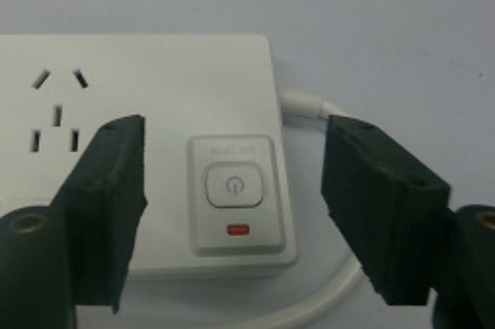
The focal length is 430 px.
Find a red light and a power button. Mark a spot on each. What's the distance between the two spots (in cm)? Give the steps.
Red light: at (236, 230), depth ≈ 13.1 cm
Power button: at (232, 182), depth ≈ 13.7 cm
Offset across the image ≈ 1.4 cm
Depth offset = 13.7 - 13.1 = 0.6 cm
Distance = √(offset across the image² + depth offset²) = √(1.4² + 0.6²) = 1.5 cm
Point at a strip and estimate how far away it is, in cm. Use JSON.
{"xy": [26, 131], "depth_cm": 14.2}
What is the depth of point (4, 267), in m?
0.06
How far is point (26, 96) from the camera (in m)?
0.15
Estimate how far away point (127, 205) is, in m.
0.08
